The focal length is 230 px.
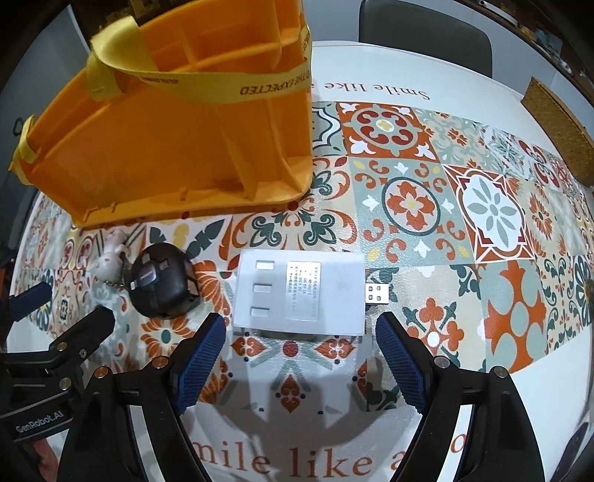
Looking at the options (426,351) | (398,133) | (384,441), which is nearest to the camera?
(426,351)

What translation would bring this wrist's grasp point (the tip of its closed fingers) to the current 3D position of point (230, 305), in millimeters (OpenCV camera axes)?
(-47, -4, 14)

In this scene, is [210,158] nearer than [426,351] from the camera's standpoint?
No

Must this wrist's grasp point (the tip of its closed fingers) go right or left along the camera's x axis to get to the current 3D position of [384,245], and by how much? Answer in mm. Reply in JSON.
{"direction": "right", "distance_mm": 56}

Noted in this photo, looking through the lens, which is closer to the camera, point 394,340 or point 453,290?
point 394,340

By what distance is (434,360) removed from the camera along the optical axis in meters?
0.07

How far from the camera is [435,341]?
12.2cm

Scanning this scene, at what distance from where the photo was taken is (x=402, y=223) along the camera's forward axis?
15.4 centimetres

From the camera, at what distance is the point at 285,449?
10.5 cm

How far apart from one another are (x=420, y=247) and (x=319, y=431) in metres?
0.14

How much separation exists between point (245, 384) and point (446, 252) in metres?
0.16

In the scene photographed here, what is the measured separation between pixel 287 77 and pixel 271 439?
0.659ft

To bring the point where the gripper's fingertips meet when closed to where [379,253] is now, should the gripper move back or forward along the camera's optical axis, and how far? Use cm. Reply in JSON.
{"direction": "forward", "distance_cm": 1.9}

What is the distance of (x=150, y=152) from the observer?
11.5 cm

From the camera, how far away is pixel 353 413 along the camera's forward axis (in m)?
0.11

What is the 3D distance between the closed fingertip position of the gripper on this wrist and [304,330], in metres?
0.01

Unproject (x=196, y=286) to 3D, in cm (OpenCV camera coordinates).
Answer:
(-7.0, 2.1, 14.3)

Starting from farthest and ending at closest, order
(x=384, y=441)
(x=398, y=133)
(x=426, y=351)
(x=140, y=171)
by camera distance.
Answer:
(x=398, y=133)
(x=140, y=171)
(x=384, y=441)
(x=426, y=351)

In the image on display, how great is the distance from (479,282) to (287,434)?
0.17 metres

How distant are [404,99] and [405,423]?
0.33 meters

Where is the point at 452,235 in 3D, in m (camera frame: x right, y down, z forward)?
(0.116, -0.015, 0.147)

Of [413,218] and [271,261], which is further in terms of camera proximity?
[413,218]

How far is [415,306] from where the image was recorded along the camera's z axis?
13.2 centimetres

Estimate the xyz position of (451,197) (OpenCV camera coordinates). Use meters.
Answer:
(0.129, -0.050, 0.160)

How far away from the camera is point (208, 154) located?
0.13 meters

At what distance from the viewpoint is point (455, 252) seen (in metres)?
0.14

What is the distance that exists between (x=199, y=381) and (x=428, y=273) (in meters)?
0.15
